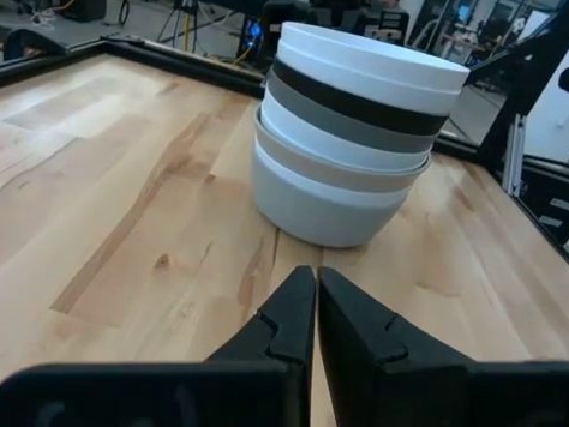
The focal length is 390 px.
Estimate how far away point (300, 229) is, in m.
0.319
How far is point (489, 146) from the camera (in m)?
0.683
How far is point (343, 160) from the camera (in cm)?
28.9
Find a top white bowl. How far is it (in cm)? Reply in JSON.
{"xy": [330, 49], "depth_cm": 25.9}
